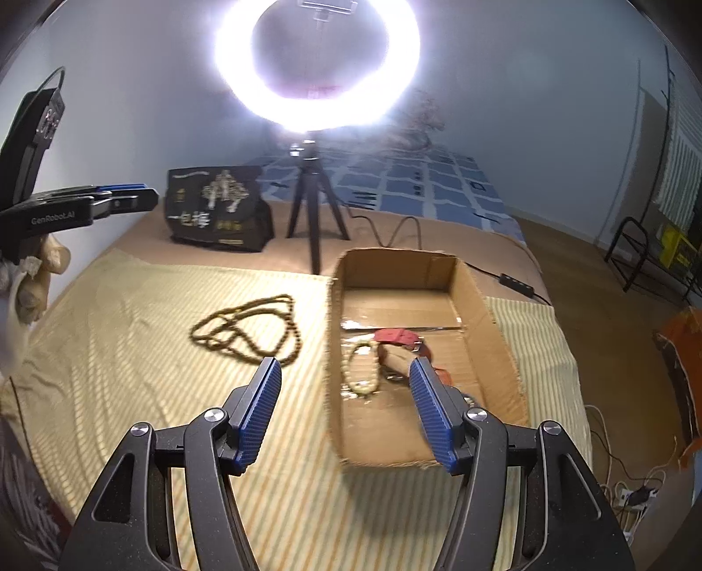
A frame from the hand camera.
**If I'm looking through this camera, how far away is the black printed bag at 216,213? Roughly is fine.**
approximately 430 millimeters

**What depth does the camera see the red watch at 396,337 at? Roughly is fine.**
approximately 249 millimeters

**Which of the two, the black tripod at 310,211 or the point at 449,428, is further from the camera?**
the black tripod at 310,211

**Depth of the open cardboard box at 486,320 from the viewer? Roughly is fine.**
approximately 273 millimeters

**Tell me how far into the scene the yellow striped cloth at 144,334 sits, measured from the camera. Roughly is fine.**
approximately 304 millimeters

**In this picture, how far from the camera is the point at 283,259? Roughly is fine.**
approximately 445 millimeters

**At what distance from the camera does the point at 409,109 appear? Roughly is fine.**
approximately 857 millimeters

